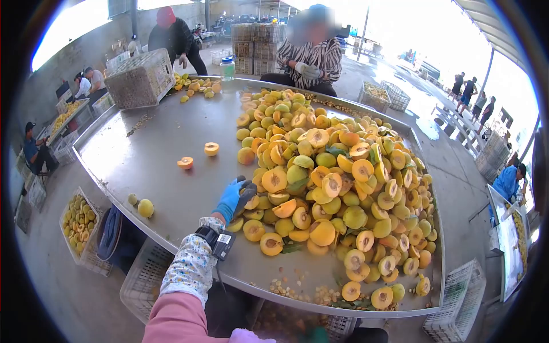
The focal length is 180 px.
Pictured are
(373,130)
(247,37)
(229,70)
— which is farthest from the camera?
(247,37)

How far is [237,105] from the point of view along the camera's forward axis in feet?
3.35

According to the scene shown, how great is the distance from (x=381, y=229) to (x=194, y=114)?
1.02 metres

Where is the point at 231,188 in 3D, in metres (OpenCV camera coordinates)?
(-0.135, 0.046, 0.487)

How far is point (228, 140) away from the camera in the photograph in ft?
2.48

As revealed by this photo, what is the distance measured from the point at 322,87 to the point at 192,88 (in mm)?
962

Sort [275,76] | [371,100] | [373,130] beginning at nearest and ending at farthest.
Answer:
[373,130]
[275,76]
[371,100]

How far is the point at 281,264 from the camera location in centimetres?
44.2

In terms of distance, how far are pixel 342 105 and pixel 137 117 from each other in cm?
137.0

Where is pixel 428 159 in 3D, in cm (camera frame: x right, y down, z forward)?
(173.4, -14.7, 147.5)

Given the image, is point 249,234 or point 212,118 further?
point 212,118

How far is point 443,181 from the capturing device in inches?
49.27

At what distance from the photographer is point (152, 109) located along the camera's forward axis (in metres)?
0.91

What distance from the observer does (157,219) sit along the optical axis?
1.635 ft

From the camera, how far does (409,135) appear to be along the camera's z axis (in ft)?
3.01

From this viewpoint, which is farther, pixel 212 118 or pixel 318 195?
pixel 212 118

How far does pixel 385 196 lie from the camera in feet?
1.48

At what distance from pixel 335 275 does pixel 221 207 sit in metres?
0.37

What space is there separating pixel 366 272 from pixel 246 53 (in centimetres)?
267.8

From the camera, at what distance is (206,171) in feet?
2.24

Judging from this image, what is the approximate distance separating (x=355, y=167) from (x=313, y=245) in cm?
23.6

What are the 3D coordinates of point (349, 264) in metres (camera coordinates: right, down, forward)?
(0.191, 0.247, 0.399)
